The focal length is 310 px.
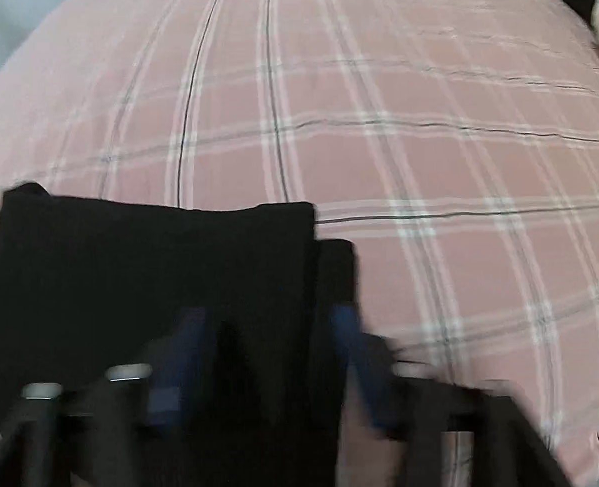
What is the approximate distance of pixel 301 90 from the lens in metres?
0.268

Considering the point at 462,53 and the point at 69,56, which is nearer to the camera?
the point at 462,53

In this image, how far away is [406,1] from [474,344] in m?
0.461

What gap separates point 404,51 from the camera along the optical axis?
0.284 m

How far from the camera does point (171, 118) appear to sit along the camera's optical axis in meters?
0.273

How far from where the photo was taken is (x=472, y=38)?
0.971 ft

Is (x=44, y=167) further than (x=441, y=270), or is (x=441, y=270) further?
(x=44, y=167)

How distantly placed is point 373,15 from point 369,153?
25.3 cm

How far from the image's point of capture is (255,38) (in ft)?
1.031

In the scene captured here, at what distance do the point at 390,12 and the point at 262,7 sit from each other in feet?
0.603

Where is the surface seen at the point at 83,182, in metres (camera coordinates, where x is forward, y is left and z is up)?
(0.255, 0.221, 0.062)

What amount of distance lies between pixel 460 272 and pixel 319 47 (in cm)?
27.5

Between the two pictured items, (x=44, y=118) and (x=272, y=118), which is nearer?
(x=272, y=118)

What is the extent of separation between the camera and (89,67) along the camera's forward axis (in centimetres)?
35.2

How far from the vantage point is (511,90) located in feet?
0.841

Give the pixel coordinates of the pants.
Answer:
(149, 293)

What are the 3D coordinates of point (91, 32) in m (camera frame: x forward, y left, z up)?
(0.422, 0.428, 0.449)

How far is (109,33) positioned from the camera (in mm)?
398
